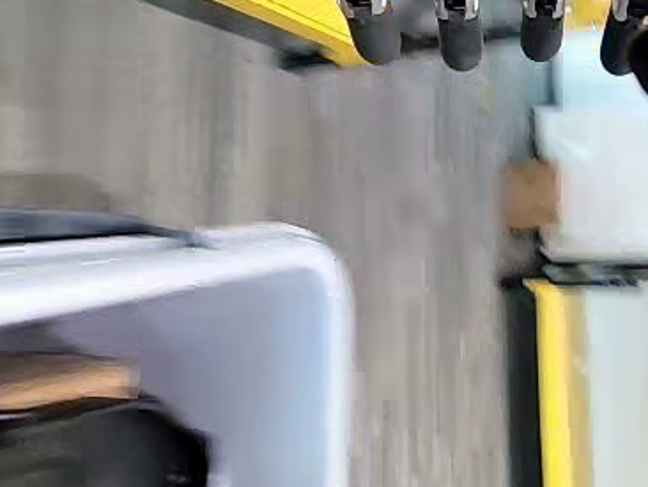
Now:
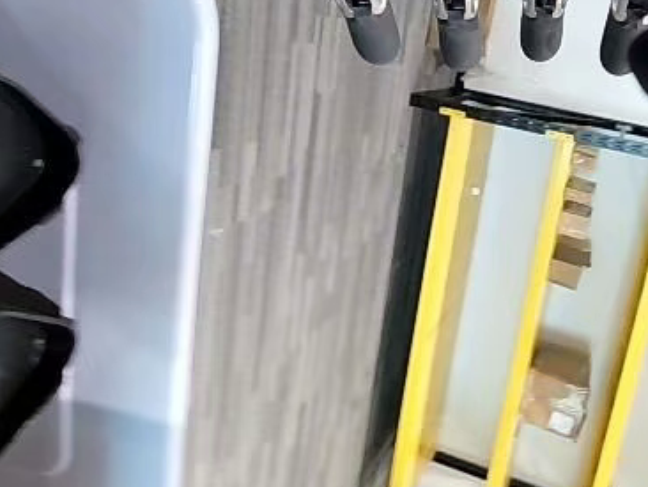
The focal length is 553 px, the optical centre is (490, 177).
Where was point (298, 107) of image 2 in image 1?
[402, 326]
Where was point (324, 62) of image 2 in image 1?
[420, 277]
